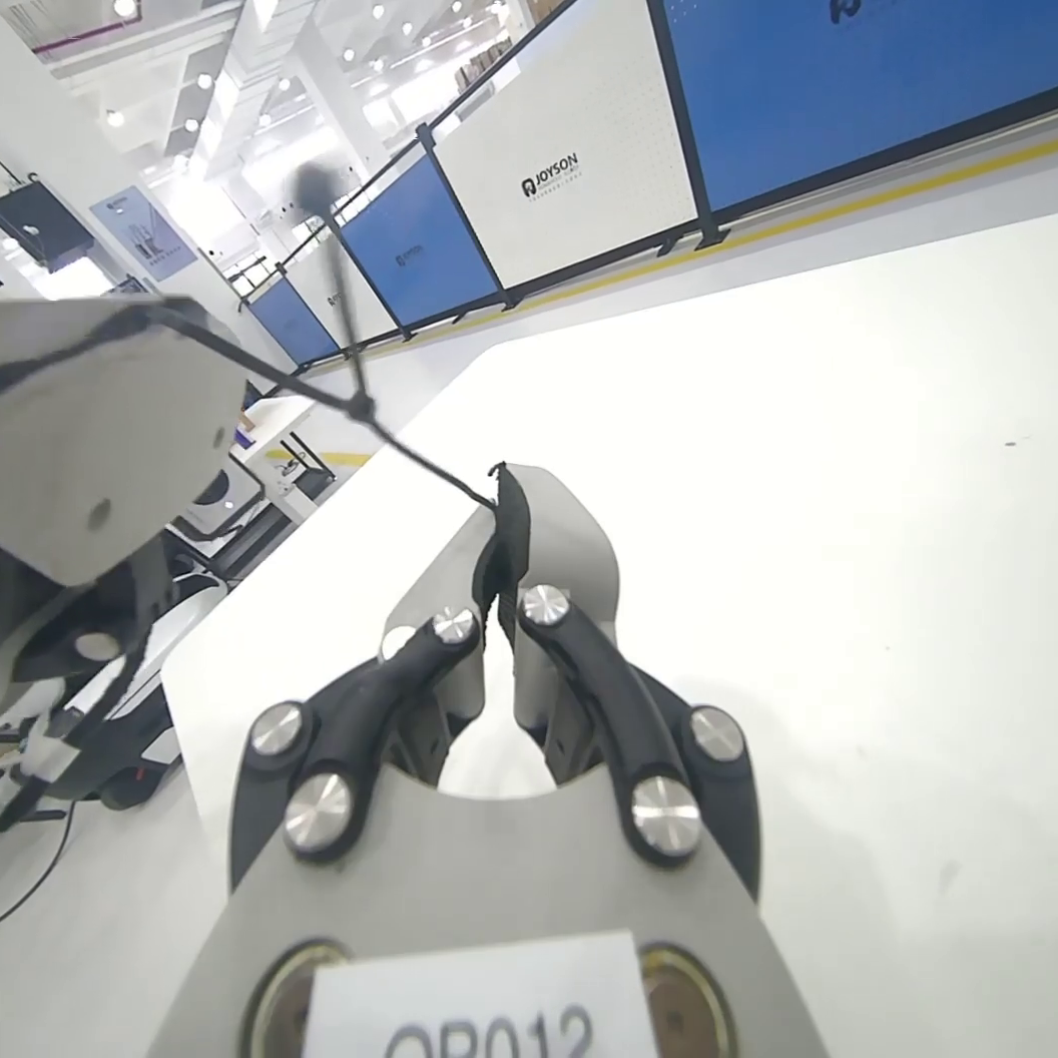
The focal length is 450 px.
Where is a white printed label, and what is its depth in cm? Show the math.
Location: (569, 997)
Edges: (312, 994), (643, 994)
Size in the image = 643 − 312 = 331 px
Actual size ≈ 3.2 cm
Distance = focal length × actual size / size in the image = 450 × 3.2 / 331 = 4.4 cm
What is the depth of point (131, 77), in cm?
329.0
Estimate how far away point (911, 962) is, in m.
0.119
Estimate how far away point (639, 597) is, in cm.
24.3
